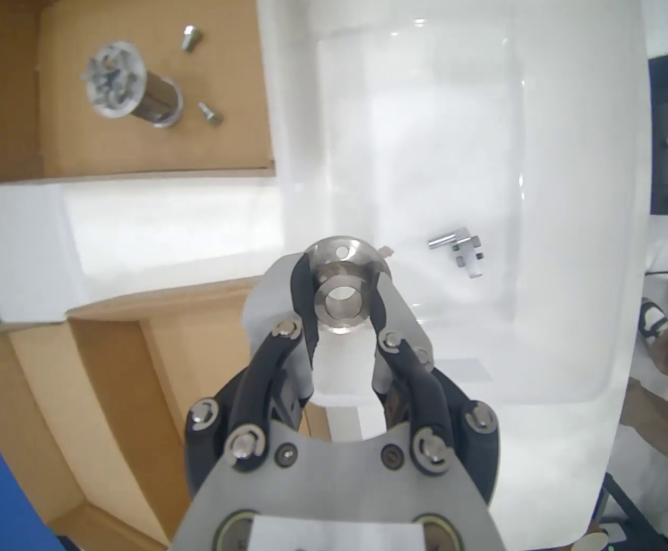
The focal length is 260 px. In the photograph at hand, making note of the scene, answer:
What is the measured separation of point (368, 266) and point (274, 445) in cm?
9.4

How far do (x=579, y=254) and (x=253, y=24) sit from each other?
35.6cm

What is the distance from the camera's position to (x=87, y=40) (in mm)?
221

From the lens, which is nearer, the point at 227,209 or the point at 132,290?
the point at 227,209

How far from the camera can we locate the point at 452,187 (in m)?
0.224

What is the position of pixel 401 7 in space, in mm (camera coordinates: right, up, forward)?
(56, 222, 200)

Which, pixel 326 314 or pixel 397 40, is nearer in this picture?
pixel 326 314

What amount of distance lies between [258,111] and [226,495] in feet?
0.867

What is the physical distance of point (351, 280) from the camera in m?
0.130

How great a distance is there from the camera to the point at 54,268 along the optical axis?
290 millimetres

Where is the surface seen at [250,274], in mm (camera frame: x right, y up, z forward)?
(-86, 1, 259)

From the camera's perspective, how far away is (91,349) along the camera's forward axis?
0.775 ft

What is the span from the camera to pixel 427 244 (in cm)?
23.7

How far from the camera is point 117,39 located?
0.722ft

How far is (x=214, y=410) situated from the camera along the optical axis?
0.070 metres

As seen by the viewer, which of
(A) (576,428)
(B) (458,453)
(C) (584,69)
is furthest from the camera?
(A) (576,428)

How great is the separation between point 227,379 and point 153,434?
4.70 inches

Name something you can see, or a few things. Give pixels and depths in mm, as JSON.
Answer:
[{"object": "flanged metal bushing", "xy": [339, 262], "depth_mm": 134}]
